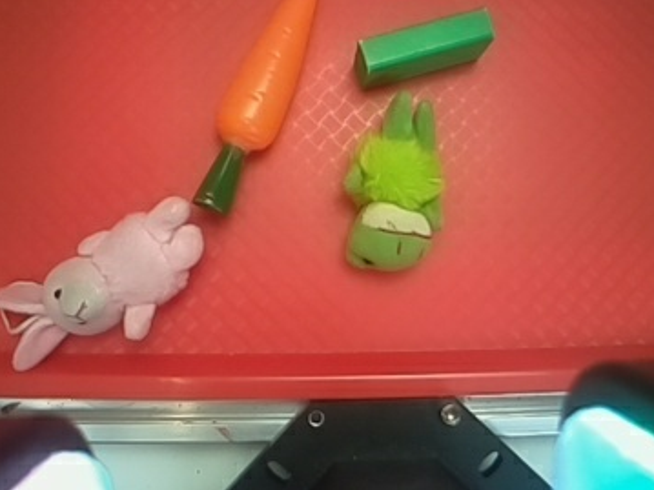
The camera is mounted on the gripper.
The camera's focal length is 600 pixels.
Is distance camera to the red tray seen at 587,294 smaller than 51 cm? Yes
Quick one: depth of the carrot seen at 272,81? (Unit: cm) 28.1 cm from the camera.
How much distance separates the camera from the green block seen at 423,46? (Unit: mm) 280 mm, roughly.
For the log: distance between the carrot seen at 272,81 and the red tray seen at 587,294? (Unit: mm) They're about 188 mm apart.
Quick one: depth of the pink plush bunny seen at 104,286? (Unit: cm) It's 27.1 cm away.
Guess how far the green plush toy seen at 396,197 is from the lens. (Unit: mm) Approximately 275 mm.
